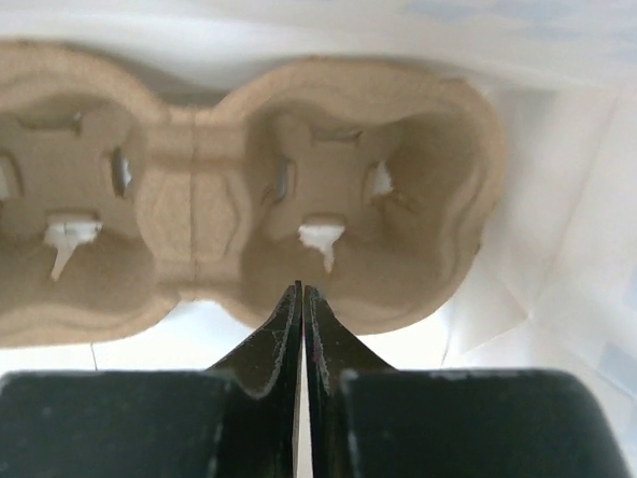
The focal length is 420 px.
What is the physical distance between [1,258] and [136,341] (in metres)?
0.071

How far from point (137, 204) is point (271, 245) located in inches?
2.39

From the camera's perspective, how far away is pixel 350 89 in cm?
13.4

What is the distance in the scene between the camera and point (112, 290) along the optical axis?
15.8 cm

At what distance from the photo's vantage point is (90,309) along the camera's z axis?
15.2 centimetres

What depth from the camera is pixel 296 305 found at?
0.403 feet

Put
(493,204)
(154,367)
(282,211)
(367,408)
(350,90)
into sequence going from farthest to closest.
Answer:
(154,367)
(282,211)
(493,204)
(350,90)
(367,408)

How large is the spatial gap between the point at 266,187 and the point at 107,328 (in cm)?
8.0

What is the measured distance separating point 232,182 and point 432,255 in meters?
0.087

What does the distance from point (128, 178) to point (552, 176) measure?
170 mm

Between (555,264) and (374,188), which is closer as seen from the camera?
(555,264)

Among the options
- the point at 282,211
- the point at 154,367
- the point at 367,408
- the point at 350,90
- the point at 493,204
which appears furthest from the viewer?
the point at 154,367

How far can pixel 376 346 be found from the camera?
9.15 inches

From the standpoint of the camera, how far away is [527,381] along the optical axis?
0.034 m

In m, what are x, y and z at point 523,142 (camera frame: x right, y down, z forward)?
(0.081, -0.038, 0.168)

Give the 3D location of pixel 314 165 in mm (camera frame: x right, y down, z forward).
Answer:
(-2, -33, 186)

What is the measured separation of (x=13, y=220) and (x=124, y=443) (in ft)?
0.596

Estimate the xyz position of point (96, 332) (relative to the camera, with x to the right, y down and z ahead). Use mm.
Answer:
(-82, 34, 152)

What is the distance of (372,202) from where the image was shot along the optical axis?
19.8cm

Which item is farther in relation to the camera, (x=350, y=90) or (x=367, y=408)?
(x=350, y=90)

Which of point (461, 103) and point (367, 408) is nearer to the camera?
point (367, 408)

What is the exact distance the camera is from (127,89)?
0.133 metres

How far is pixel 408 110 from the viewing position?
14.1 centimetres
